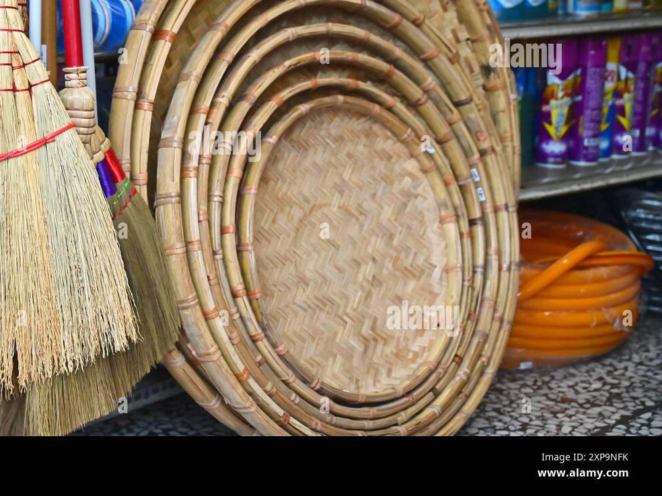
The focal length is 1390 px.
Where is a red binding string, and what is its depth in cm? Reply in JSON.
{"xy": [2, 155], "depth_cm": 175.5}
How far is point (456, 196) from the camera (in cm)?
231.7
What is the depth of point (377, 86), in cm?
226.8
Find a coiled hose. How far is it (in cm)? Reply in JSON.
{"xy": [573, 290], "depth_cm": 247.9}
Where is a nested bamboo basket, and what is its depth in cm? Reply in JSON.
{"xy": [324, 163], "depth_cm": 220.2}
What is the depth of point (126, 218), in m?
1.862
